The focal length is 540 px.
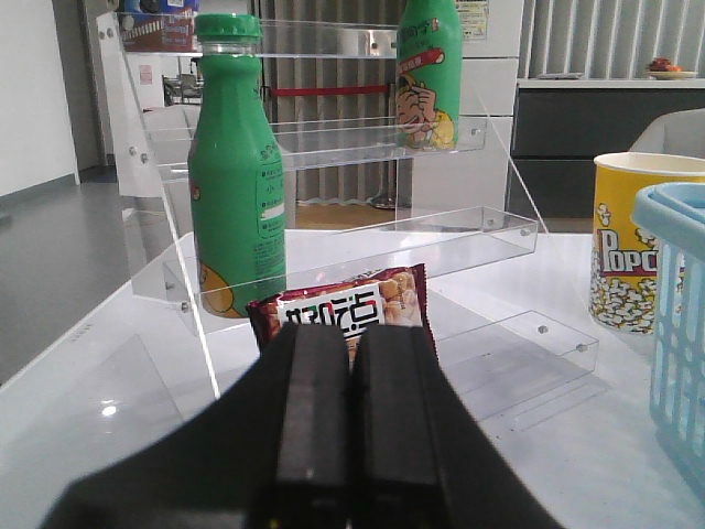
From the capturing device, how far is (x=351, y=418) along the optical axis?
0.085 meters

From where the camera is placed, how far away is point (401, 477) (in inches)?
2.74

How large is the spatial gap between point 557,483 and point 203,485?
370mm

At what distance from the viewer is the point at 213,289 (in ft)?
1.252

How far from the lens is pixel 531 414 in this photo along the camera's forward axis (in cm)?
44.4

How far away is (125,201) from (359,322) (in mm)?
301

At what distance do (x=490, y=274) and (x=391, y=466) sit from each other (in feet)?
2.282

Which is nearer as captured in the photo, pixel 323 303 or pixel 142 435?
pixel 323 303

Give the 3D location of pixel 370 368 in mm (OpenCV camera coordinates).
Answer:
(3, 23, 95)

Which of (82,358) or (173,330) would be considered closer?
(82,358)

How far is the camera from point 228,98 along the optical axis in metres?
0.353

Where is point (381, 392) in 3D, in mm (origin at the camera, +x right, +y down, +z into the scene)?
(5, 25, 88)

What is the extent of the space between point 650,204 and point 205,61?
0.306 m

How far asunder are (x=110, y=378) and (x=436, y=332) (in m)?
0.323

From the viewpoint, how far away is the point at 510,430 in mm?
423

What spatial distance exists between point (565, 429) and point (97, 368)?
1.363 feet

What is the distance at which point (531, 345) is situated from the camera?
55.2 cm

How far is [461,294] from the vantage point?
67.7 cm

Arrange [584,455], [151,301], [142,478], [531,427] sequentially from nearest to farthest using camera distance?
[142,478]
[584,455]
[531,427]
[151,301]

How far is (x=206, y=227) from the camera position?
14.59 inches

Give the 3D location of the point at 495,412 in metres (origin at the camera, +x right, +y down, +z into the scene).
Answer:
(0.116, 0.141, 0.444)

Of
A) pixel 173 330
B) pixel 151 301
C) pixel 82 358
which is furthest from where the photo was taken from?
pixel 151 301

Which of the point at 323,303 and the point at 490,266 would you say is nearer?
the point at 323,303
